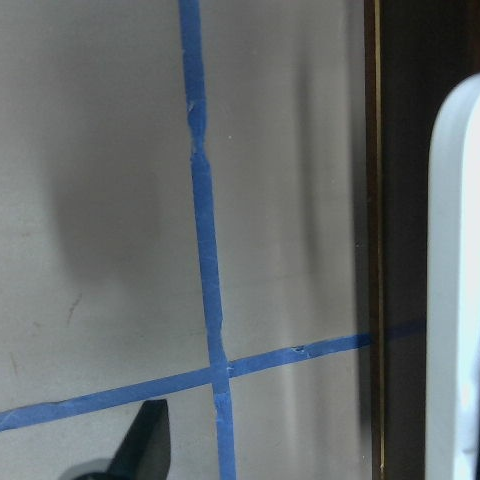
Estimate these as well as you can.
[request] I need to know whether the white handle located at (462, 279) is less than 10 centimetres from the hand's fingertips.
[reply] Yes
